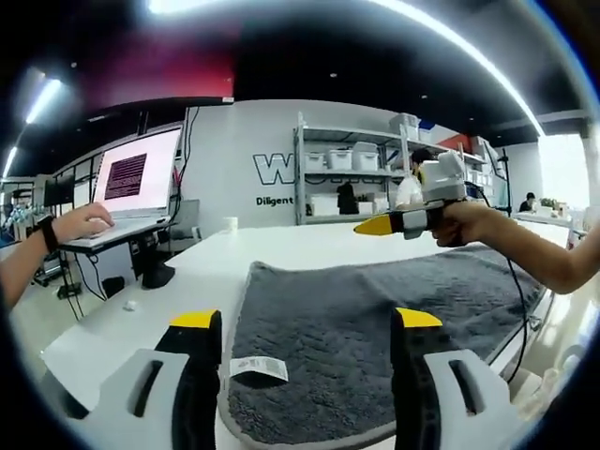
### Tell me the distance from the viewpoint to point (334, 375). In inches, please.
about 5 in

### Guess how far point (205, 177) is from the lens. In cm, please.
about 254 cm

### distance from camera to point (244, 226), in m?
about 2.83 m

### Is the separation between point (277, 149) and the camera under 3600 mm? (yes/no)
yes

